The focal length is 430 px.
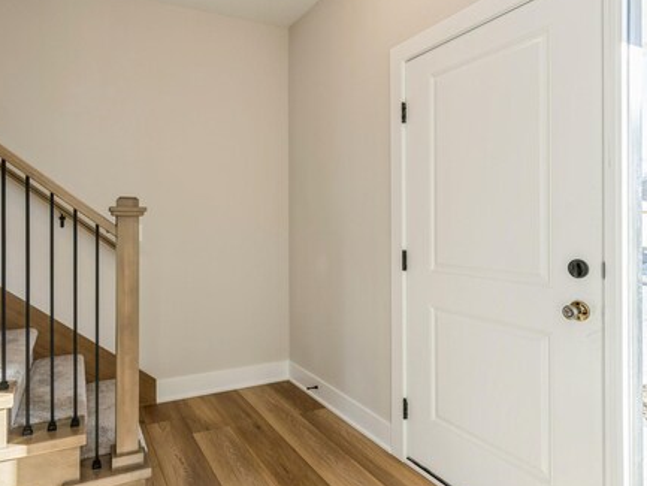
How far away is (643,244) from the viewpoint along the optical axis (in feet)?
4.53

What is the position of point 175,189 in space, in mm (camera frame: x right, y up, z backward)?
(-977, 354, -2703)

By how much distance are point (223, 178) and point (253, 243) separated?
500 millimetres

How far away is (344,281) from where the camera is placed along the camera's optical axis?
2.58 meters

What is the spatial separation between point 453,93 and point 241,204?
1615mm

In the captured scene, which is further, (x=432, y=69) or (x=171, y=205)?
(x=171, y=205)

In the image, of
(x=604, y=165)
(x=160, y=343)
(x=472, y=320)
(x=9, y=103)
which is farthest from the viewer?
(x=160, y=343)

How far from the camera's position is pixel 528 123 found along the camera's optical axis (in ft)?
5.19

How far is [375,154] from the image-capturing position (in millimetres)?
2293

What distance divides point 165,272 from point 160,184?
0.57m

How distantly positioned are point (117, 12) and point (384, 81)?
1722 mm

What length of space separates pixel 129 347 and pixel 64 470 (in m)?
0.49

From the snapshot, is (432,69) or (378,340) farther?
(378,340)

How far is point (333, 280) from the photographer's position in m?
2.68

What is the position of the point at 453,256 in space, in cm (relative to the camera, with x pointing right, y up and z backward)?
(54, -5, -190)

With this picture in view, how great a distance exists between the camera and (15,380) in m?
1.60

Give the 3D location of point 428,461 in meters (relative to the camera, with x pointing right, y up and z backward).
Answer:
(0.46, -0.98, -2.05)

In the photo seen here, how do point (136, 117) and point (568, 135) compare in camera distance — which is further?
point (136, 117)

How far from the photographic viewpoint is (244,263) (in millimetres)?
2984

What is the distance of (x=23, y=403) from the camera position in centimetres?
179

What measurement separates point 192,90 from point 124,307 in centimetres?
166

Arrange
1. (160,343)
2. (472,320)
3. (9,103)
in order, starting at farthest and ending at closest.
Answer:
1. (160,343)
2. (9,103)
3. (472,320)

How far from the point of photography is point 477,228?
1.79 m
